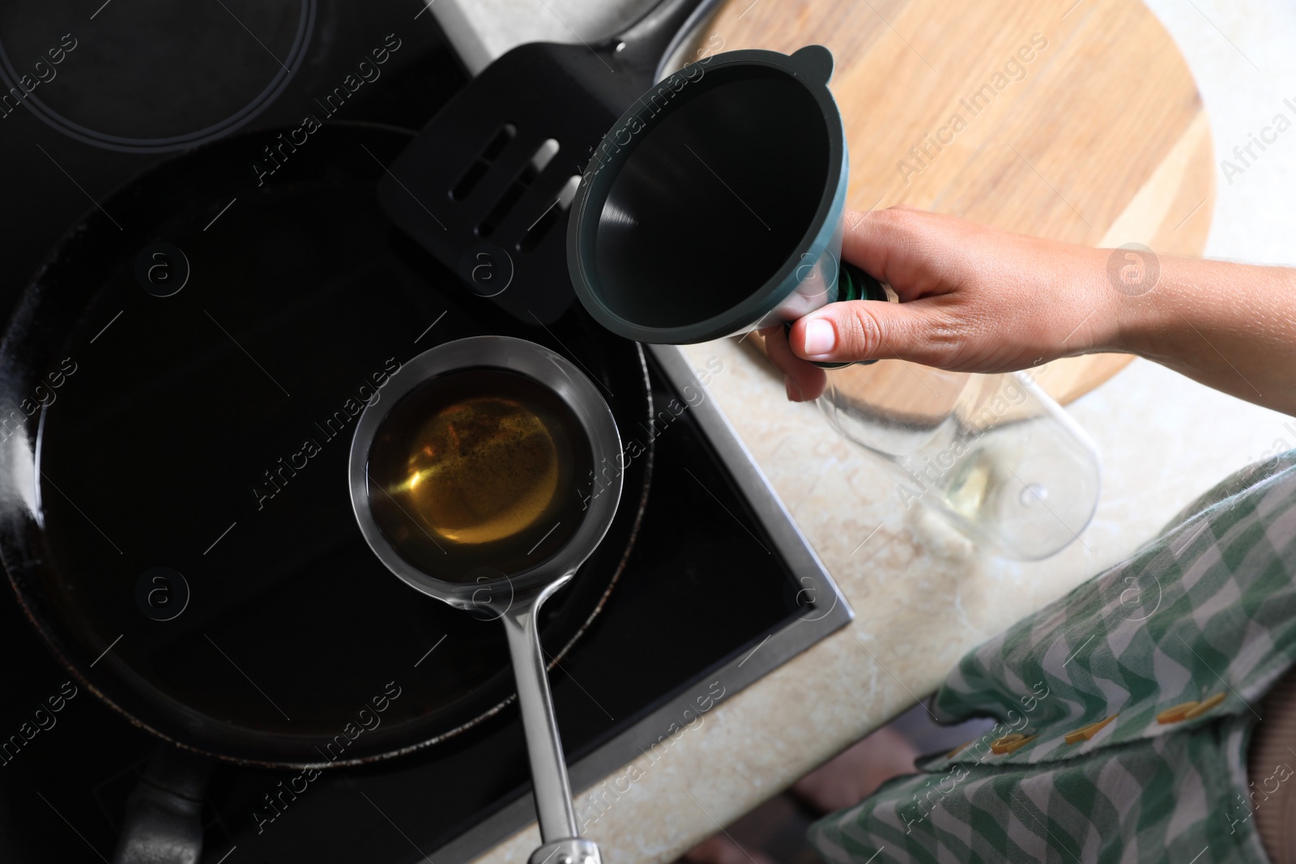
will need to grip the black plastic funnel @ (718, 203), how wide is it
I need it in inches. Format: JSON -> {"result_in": 4.9}
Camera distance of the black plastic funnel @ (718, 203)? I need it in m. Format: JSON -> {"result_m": 0.346}
